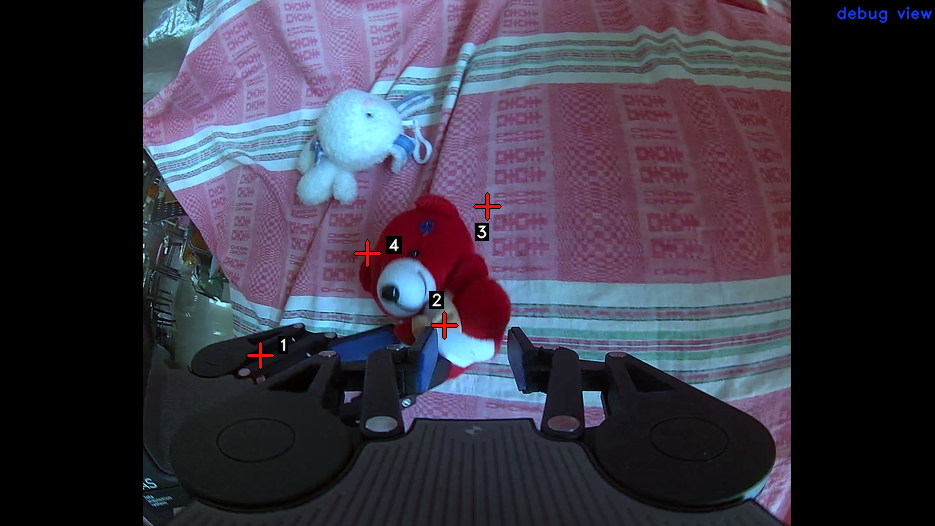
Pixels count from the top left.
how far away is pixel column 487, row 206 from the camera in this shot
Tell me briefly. About 22.5 centimetres from the camera.
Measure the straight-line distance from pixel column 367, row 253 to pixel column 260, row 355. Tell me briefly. Roughly 15.0 centimetres in a straight line.
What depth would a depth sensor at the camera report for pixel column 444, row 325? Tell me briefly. 15.4 centimetres from the camera.
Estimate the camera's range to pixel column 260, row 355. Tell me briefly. 15.2 centimetres or so.
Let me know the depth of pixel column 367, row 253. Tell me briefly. About 28.3 centimetres.
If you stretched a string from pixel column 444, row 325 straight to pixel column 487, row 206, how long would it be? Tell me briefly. Best guess: 10.5 centimetres.
